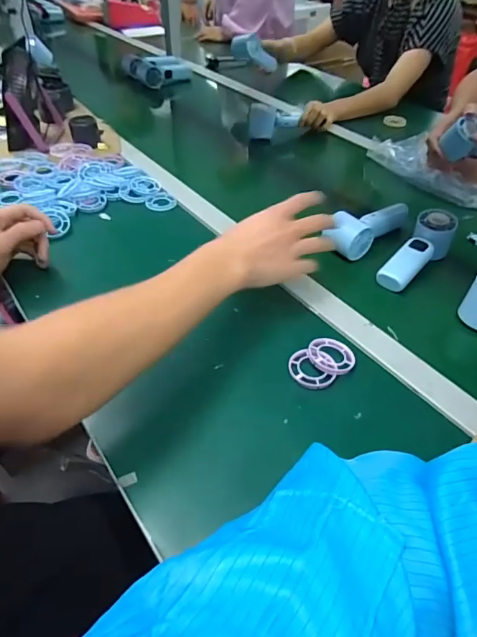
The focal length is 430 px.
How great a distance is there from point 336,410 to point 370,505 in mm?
209

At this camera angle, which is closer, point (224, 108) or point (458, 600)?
point (458, 600)

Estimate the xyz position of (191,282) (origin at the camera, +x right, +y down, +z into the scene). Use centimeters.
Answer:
(-4.5, -3.4, 41.3)

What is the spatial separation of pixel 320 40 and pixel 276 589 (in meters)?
1.460

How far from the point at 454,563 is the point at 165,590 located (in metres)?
0.139

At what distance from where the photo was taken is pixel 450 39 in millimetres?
1077

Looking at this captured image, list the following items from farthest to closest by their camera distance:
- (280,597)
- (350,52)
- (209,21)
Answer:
(209,21) > (350,52) > (280,597)

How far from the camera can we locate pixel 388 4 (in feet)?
3.842

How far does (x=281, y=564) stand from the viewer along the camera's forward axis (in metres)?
0.197

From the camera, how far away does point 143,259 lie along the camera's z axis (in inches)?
32.94

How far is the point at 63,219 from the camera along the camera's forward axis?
2.194 feet

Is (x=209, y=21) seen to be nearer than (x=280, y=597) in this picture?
No

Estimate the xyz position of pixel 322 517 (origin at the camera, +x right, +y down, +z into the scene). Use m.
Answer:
(0.043, 0.101, 0.220)

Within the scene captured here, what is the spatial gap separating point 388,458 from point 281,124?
819 mm

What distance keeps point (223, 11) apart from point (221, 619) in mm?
1821

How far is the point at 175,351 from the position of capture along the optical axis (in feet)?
1.624

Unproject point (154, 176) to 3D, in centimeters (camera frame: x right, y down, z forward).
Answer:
(-15.2, -25.6, 78.4)

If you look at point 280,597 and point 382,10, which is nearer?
point 280,597

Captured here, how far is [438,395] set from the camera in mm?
461

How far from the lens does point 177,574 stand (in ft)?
0.639

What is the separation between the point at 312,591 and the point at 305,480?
0.072 m

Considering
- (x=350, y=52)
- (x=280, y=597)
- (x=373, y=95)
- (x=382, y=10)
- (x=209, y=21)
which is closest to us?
(x=280, y=597)

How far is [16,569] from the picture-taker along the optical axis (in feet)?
1.444
